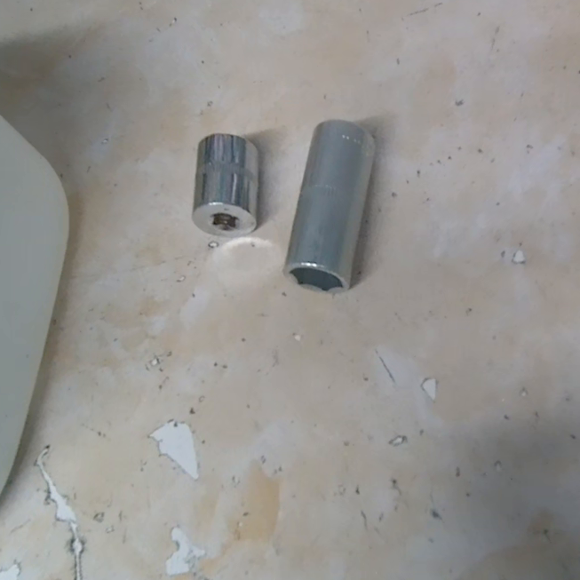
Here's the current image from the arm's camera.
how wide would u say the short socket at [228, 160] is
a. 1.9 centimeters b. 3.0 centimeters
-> a
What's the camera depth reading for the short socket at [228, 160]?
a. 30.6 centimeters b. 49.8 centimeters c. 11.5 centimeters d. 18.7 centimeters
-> d
